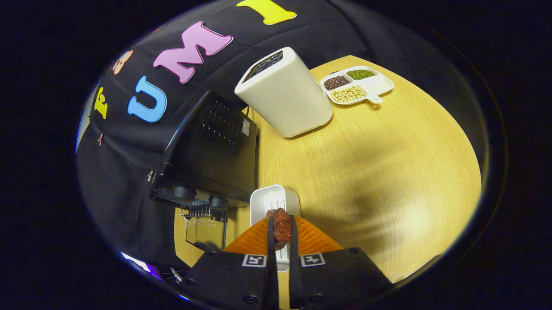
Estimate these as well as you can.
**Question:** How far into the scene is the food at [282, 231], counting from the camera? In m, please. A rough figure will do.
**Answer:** 0.11 m

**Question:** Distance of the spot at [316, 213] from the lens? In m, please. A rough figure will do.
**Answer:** 0.19 m

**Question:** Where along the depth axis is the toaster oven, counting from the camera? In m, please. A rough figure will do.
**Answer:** 0.22 m

